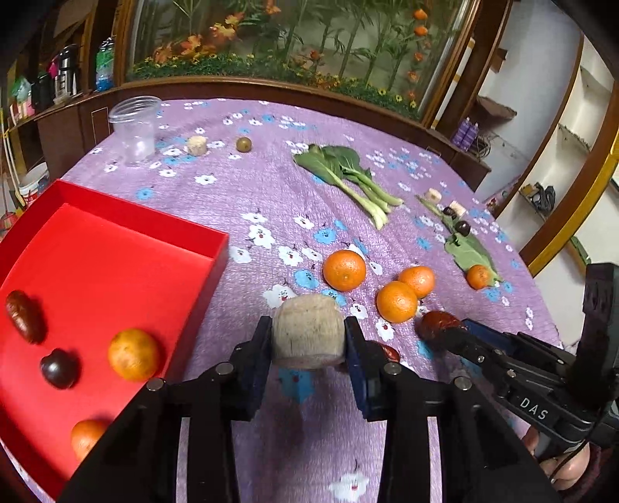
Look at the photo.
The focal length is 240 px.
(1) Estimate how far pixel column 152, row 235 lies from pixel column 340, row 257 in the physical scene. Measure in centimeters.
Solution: 16.3
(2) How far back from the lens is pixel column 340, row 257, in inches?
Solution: 7.4
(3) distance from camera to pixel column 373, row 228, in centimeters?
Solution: 27.0
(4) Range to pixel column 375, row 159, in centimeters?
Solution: 43.8
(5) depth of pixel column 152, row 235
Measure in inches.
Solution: 6.9
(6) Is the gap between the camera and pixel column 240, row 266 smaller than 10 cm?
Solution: no
